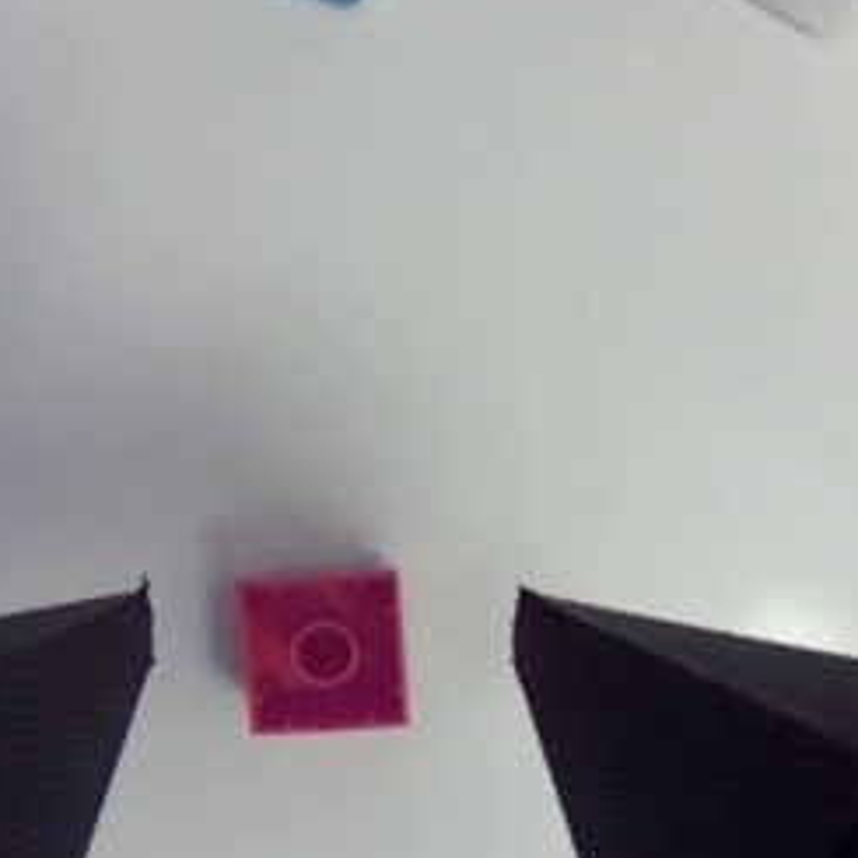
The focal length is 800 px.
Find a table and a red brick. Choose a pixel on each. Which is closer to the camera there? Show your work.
Table: at (835, 341), depth ≈ 17.3 cm
Red brick: at (320, 656), depth ≈ 15.2 cm
Compare the depths: 15.2 < 17.3
Closer: red brick
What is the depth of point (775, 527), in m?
0.169
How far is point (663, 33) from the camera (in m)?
0.186
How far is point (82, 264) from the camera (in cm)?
18.6
